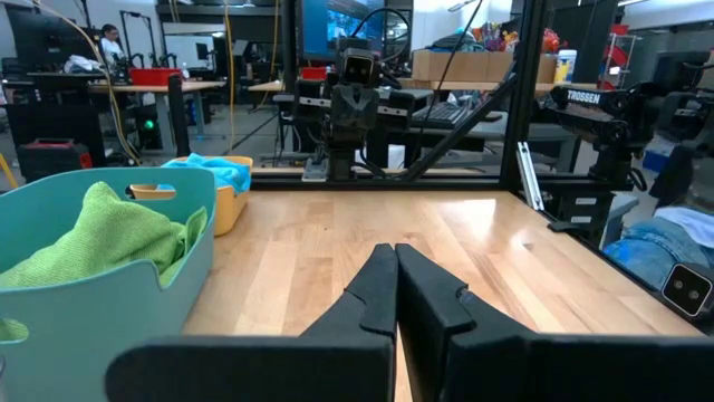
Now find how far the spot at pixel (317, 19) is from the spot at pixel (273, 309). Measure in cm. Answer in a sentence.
It comes to 105.8 cm.
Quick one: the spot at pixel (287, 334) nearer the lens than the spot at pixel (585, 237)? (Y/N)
Y.
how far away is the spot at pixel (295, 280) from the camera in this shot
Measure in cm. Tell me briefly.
Estimated at 44.6 cm.
